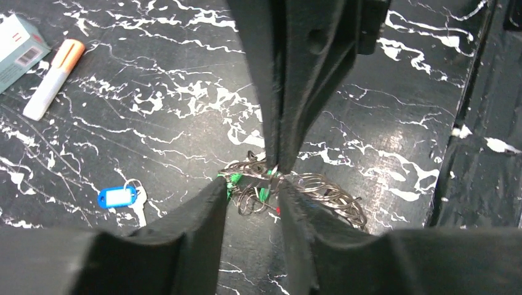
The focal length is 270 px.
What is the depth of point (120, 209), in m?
0.298
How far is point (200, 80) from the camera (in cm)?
32.3
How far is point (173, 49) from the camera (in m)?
0.341
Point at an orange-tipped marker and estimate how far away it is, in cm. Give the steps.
Position in the image: (71, 49)
Opposite edges: (29, 118), (77, 40)
Span in the image = √((77 - 29)² + (118 - 40)²) = 92 px
True span ≈ 11.8 cm
Distance = focal length · true span / span in the image = 270 · 11.8 / 92 = 34.6 cm
